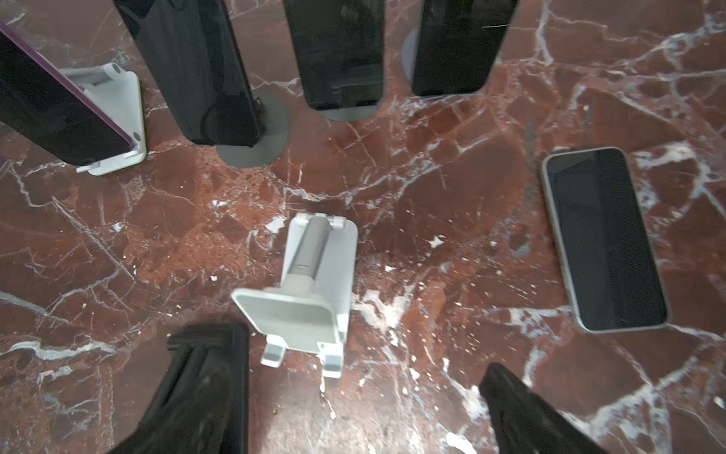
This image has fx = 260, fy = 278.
Robot gripper question: is the white stand at [301, 313] more than 10 cm from the fingertips in a straight line? Reply YES or NO. Answer: NO.
gripper left or right of the bare phone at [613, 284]? Answer: left
If the camera-carrying gripper advances 4.7 cm, do the fingertips travel past the point even with the bare phone? Reply YES or NO. Answer: NO.
